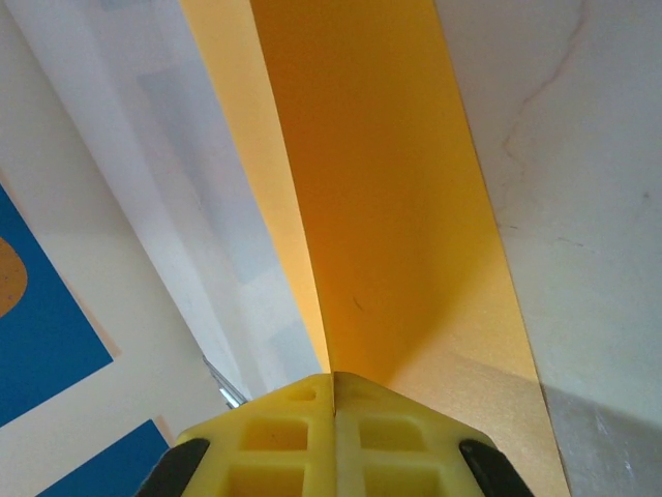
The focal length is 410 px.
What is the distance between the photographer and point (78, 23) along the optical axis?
28.1 cm

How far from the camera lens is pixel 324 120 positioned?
8.9 centimetres

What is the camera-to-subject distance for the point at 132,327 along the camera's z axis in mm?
685

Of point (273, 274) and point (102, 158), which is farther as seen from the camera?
point (102, 158)

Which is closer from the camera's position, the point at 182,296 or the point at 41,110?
the point at 182,296

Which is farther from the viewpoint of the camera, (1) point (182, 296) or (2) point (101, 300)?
(2) point (101, 300)

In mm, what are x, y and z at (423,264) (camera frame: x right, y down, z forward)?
(22, 4, 95)

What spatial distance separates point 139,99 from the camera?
247 mm

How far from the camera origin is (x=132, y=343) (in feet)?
2.25

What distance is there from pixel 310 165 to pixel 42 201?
2.244ft

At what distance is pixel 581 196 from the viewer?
62 mm

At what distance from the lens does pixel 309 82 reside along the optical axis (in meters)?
0.09

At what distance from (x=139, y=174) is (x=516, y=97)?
377 millimetres

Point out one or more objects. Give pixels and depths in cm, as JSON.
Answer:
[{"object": "sheet", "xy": [383, 206], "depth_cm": 9.2}]

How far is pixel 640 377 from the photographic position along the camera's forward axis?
0.227 feet

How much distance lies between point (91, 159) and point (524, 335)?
0.72m

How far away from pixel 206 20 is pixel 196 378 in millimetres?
718

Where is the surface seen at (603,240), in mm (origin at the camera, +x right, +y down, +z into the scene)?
(43, -1, 63)
